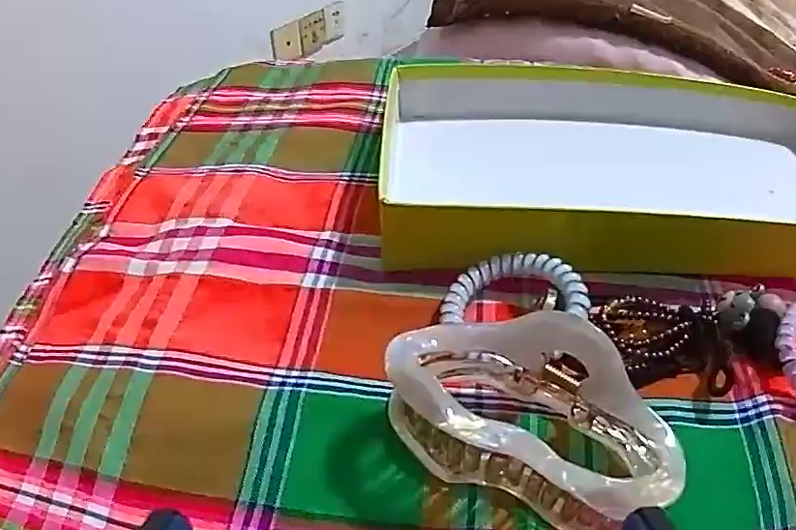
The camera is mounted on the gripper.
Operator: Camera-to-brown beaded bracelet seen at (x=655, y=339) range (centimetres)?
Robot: 19.9
